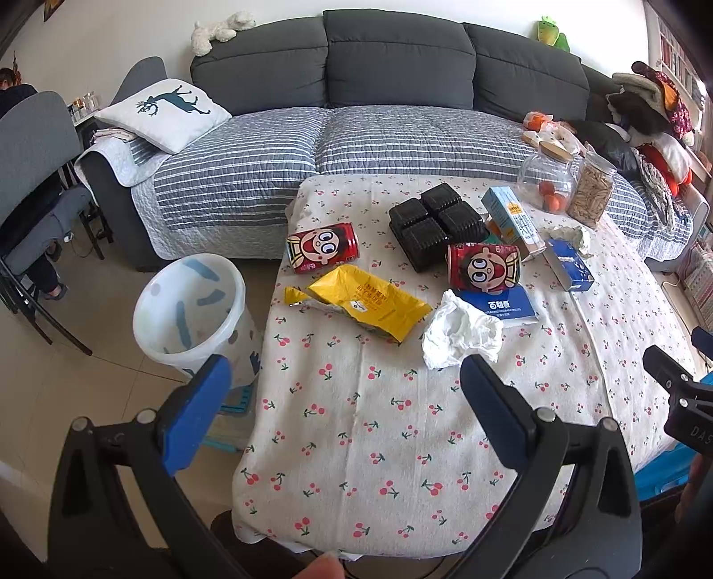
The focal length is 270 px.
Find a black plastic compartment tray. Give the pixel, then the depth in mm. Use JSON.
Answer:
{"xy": [436, 222], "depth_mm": 334}

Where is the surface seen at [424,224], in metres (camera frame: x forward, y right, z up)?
(0.338, 0.102, 0.072)

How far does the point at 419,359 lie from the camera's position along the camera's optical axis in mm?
259

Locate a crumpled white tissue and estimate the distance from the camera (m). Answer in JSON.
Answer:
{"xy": [461, 331], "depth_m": 0.247}

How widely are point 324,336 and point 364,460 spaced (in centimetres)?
13.4

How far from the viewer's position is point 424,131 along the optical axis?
1.912ft

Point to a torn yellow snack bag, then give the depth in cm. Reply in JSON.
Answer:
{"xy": [369, 302], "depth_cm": 30.2}

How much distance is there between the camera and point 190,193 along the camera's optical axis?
58.6cm

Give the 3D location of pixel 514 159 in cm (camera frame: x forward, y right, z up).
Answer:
(50.6, 39.4, 28.2)

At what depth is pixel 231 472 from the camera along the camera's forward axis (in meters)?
0.42

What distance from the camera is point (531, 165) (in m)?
0.42

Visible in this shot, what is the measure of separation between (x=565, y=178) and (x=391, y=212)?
39.1 centimetres

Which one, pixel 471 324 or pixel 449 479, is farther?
pixel 471 324

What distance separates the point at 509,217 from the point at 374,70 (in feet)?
2.65

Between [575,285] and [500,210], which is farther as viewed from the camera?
[500,210]

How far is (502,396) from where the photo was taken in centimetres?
7.4

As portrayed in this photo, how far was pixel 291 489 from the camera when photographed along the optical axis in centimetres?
17.5

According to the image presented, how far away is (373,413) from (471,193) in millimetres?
445

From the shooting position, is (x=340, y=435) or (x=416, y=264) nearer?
(x=340, y=435)

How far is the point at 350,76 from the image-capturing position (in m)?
0.80
